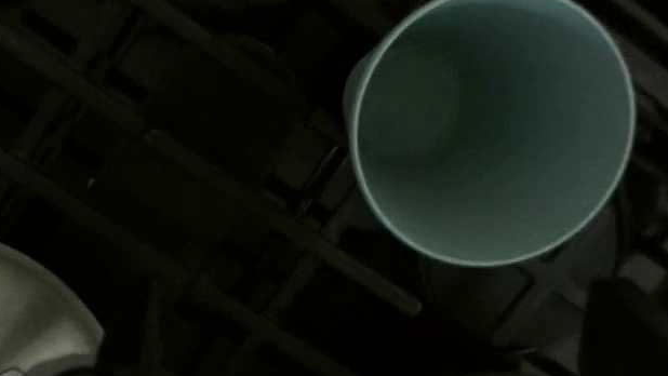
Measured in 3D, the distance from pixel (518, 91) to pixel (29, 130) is 22.0 cm.
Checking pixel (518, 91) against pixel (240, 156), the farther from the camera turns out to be pixel (240, 156).
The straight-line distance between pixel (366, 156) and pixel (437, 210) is 6.3 cm.
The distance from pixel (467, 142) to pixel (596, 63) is 9.8 cm.
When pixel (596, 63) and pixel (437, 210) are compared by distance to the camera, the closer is pixel (596, 63).
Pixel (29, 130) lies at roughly 36.4 cm from the camera.
